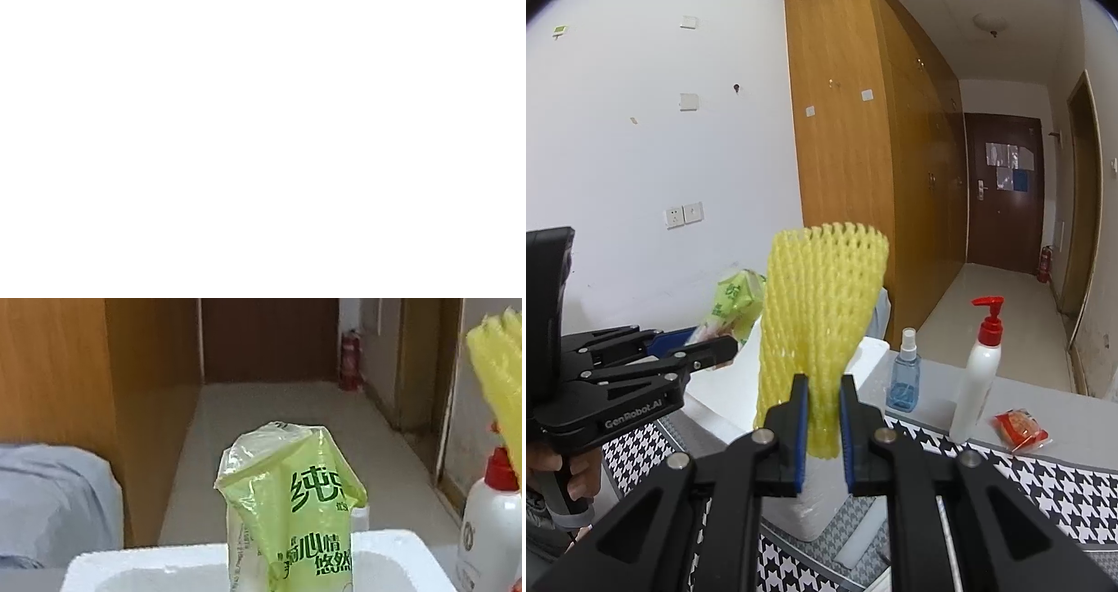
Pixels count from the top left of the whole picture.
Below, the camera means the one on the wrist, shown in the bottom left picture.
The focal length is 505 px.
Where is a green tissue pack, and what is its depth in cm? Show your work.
Position in the image: (291, 578)
Edges: (229, 590), (353, 584)
Span in pixels = sqrt((353 - 229)^2 + (590 - 584)^2) = 124 px
Real span: about 2.8 cm
Depth = focal length * real span / span in pixels = 505 * 2.8 / 124 = 11.4 cm
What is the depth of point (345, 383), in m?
3.67
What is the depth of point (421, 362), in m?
2.71
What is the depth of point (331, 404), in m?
3.35
